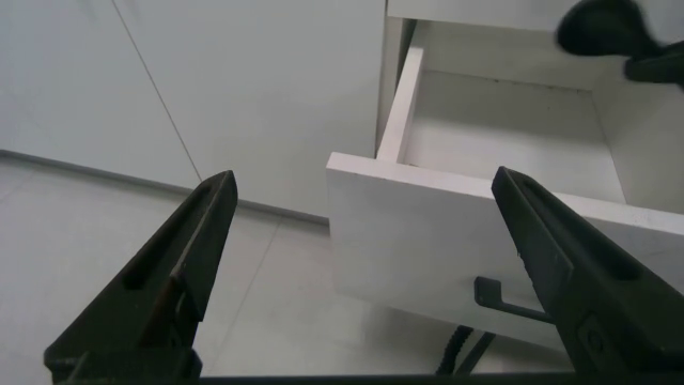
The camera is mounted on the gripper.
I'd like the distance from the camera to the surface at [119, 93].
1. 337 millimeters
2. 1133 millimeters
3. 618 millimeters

3

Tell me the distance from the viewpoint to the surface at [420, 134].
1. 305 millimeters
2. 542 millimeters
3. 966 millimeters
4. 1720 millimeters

2

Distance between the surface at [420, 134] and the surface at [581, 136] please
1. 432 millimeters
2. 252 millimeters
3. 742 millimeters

2

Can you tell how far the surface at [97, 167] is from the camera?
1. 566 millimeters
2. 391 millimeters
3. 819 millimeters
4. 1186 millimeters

3

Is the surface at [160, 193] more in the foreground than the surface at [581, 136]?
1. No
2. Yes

1

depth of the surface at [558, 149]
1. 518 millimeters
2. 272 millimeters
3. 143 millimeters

1

